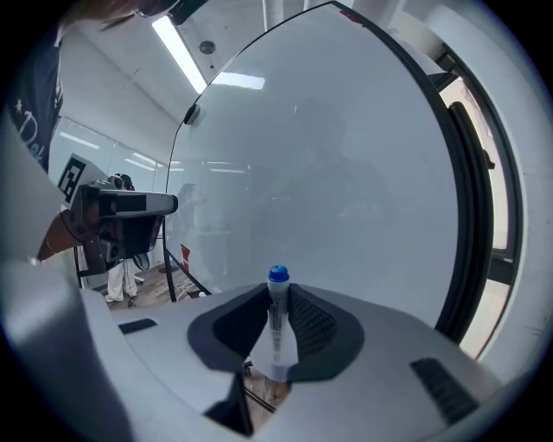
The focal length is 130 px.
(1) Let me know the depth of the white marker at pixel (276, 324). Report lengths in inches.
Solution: 3.9in
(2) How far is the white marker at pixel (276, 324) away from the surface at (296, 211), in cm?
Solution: 12.0cm
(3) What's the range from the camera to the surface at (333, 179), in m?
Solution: 0.127m
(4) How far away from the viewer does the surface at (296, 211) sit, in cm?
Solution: 15.2cm
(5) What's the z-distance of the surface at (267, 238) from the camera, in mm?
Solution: 180mm
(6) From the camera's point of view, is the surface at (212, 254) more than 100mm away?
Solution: yes
